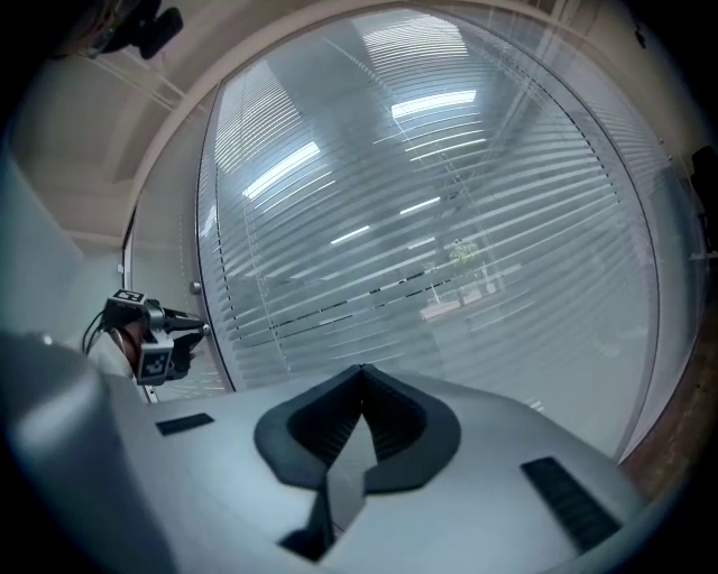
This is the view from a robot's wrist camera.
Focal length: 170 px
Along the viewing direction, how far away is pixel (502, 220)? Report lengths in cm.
19.6

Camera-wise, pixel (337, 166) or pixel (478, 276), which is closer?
pixel (478, 276)

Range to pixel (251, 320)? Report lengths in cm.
30.4

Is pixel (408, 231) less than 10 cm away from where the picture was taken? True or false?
false

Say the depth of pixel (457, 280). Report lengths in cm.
21.5

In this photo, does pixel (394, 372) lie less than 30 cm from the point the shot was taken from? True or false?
true

